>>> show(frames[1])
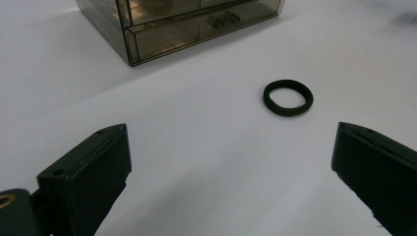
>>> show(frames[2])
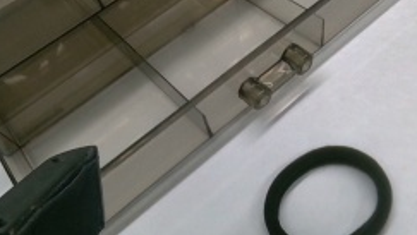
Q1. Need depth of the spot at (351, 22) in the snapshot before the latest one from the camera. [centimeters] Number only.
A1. 33.2

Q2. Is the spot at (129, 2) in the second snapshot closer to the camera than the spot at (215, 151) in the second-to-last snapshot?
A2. No.

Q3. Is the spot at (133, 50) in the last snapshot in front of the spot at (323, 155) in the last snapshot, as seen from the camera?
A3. No.

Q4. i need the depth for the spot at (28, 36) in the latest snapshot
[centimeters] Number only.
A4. 16.3

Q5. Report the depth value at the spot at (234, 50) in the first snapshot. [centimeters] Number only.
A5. 24.3

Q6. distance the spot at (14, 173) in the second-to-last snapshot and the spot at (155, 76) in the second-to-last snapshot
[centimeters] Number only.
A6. 12.3

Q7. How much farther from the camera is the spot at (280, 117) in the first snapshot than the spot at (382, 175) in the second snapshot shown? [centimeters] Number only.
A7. 4.8

